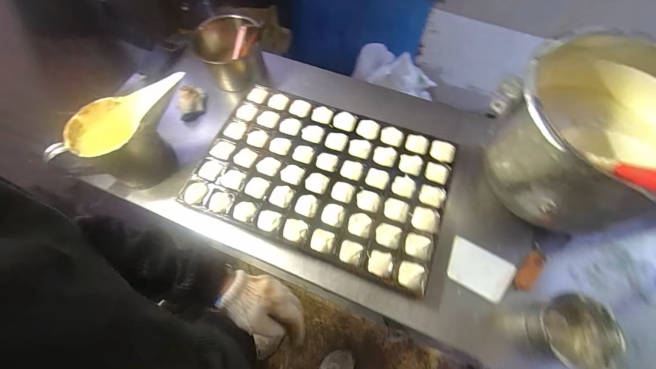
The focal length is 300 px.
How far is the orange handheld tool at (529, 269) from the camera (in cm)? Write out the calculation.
Edges: (537, 243), (515, 289)
True size across the line of sight ≈ 11.2 cm
Size in pixels = √((537 − 515)² + (289 − 243)²) = 51 px
Depth = focal length × true size / size in pixels = 300 × 11.2 / 51 = 65.9 cm
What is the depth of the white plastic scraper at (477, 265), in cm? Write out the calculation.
Edges: (449, 255), (509, 286)
True size across the line of sight ≈ 14.6 cm
Size in pixels = √((509 − 449)² + (286 − 255)²) = 68 px
Depth = focal length × true size / size in pixels = 300 × 14.6 / 68 = 64.4 cm
